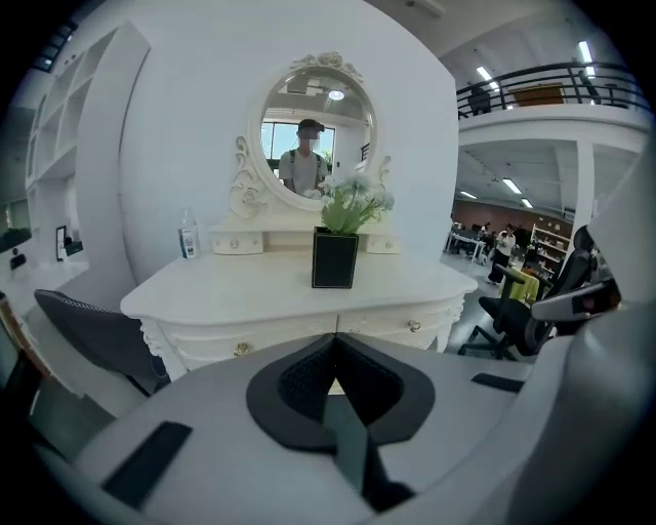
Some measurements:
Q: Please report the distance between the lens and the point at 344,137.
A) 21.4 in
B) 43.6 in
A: A
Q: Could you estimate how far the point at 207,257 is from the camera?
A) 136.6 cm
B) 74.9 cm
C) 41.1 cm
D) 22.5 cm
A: C
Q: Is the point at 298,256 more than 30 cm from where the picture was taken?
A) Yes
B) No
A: A
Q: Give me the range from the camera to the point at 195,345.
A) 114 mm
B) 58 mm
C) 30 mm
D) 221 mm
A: D
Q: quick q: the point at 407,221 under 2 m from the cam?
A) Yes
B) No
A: A
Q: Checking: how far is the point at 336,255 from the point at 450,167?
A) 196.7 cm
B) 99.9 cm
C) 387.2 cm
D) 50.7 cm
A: B
